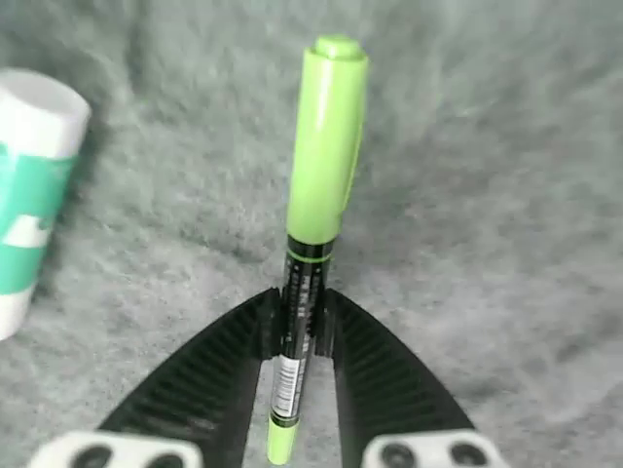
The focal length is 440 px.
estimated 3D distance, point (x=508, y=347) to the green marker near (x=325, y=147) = 97mm
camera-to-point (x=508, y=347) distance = 145mm
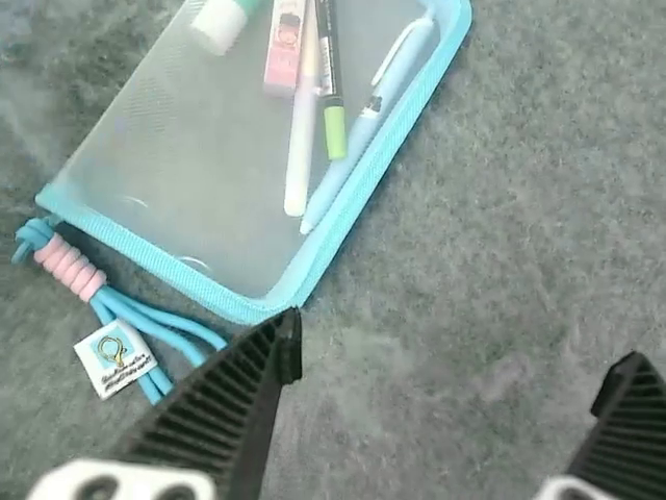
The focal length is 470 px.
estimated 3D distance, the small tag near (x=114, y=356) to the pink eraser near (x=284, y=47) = 176mm
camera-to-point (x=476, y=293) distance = 259mm
